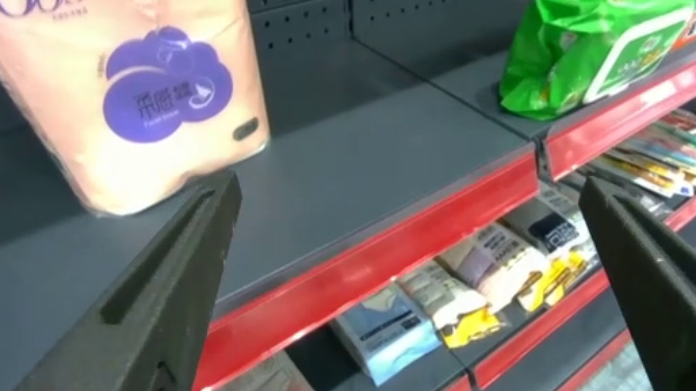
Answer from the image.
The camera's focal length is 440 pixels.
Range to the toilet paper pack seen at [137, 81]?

30.6cm.

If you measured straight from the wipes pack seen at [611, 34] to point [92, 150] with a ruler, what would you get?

39.7cm.

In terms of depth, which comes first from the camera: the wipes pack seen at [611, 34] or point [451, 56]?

The wipes pack seen at [611, 34].

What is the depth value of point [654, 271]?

9.2cm.

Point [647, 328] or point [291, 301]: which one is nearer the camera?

Point [647, 328].

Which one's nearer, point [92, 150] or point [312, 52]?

Point [92, 150].

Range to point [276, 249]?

31.3cm.

